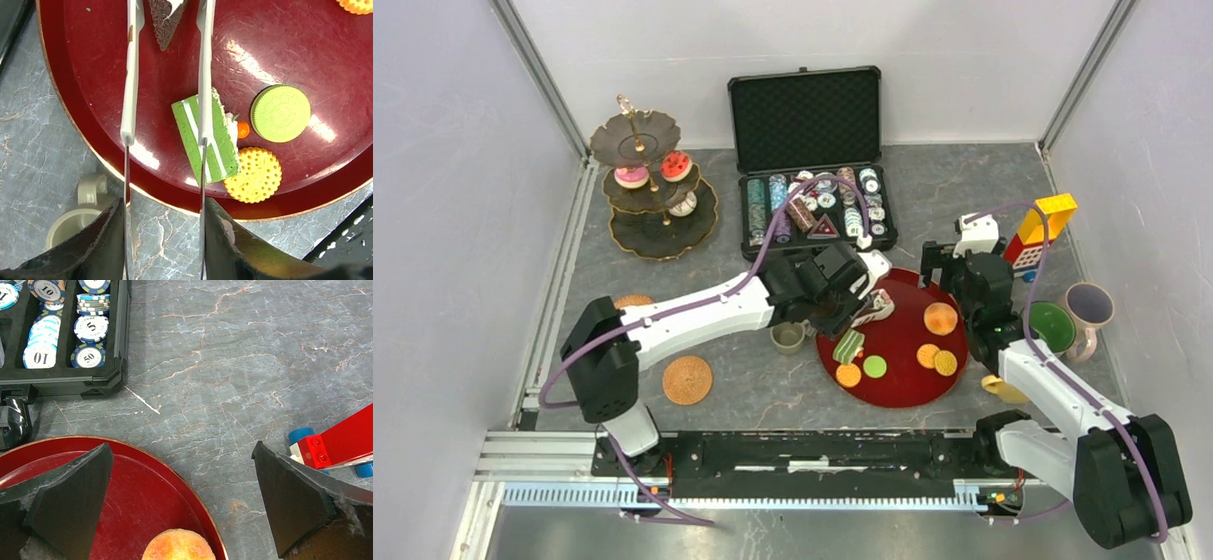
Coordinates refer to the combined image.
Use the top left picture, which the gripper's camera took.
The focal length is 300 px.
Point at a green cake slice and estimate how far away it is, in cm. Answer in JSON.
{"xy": [222, 158], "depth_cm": 21.5}
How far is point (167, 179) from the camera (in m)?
0.258
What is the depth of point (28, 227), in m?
0.280
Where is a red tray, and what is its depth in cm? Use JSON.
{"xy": [320, 62], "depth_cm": 22.9}
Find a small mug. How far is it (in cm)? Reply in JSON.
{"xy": [71, 225], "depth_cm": 24.3}
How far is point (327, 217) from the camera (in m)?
0.271
